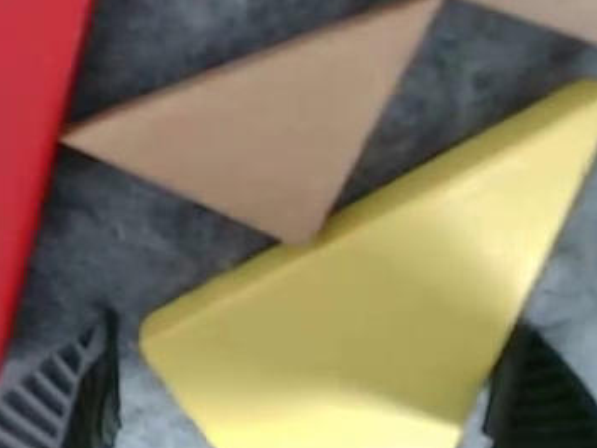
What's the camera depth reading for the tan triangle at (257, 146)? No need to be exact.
Judging by eye, the tan triangle at (257, 146) is 4 inches from the camera.
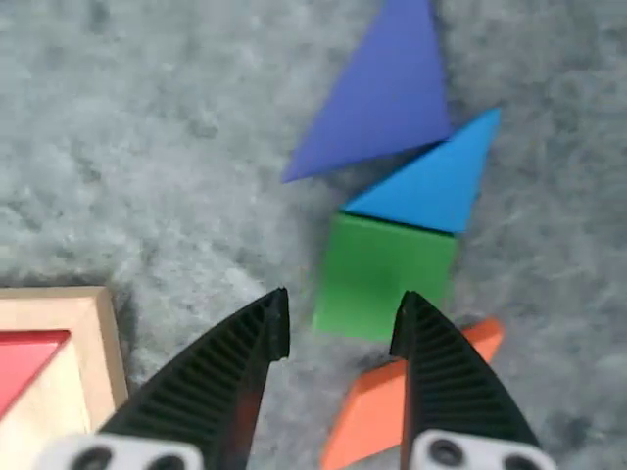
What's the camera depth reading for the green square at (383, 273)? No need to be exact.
Judging by eye, the green square at (383, 273) is 5 inches from the camera.
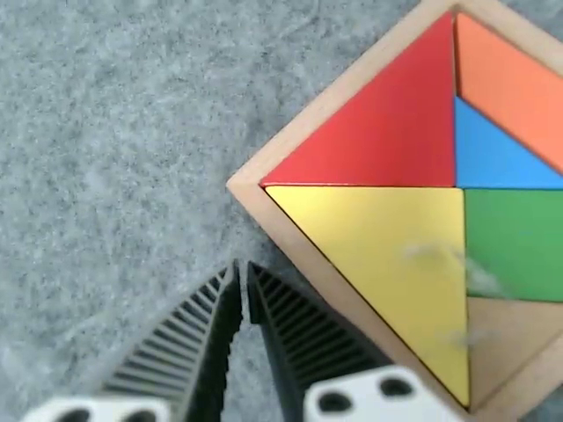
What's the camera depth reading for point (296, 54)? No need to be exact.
Judging by eye, point (296, 54) is 6 inches from the camera.
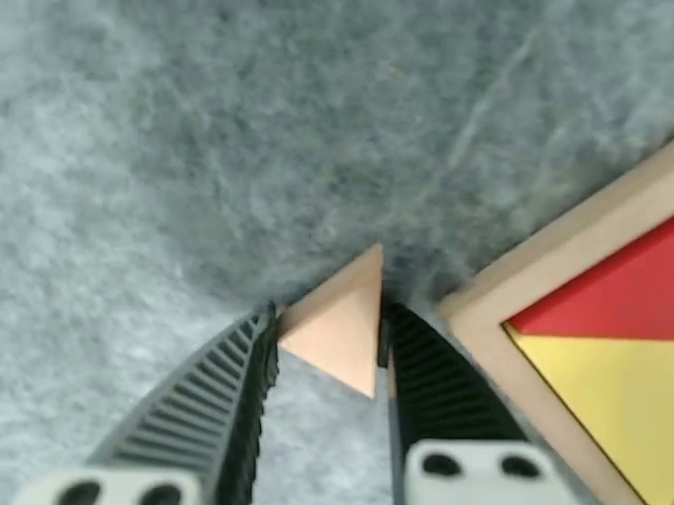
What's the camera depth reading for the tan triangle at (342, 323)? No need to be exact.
Judging by eye, the tan triangle at (342, 323) is 4 inches from the camera.
